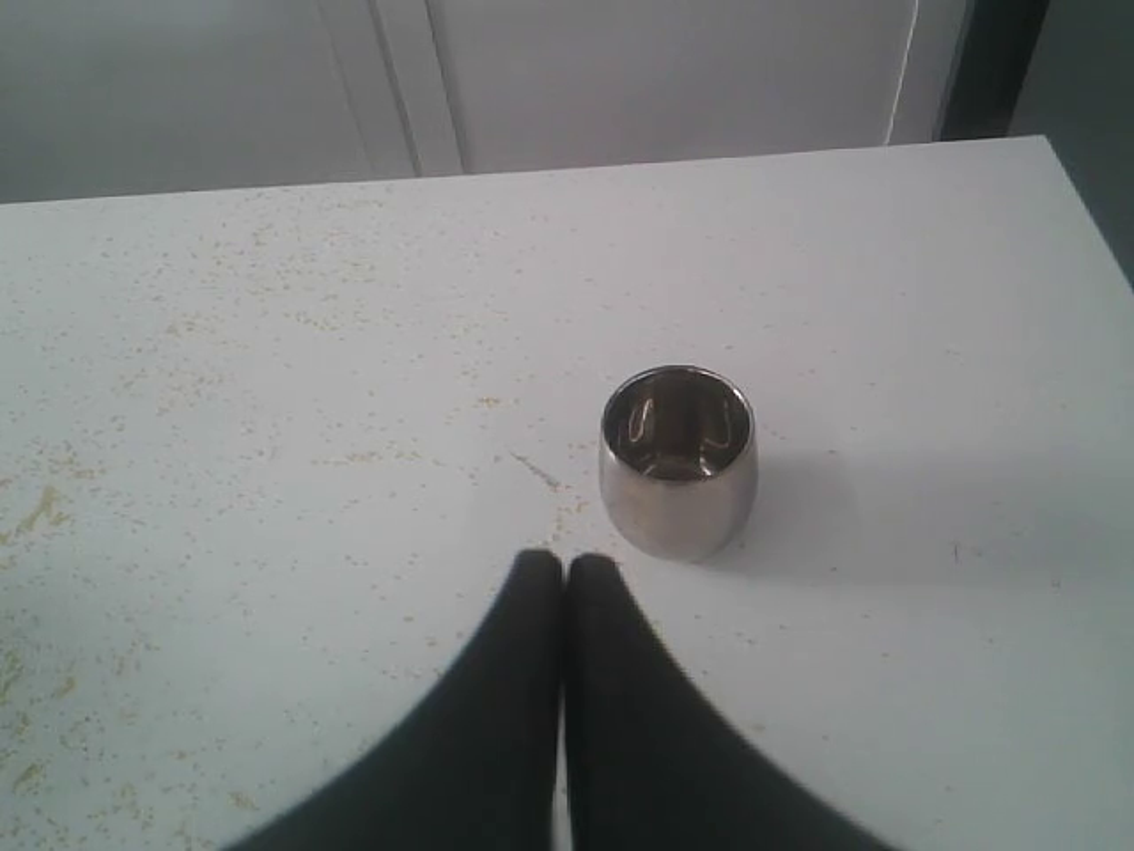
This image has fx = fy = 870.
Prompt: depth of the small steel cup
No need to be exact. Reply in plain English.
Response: Judging by eye, the small steel cup is 452 millimeters from the camera.

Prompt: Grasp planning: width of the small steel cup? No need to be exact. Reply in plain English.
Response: A grasp on the small steel cup requires a jaw opening of about 73 millimeters.

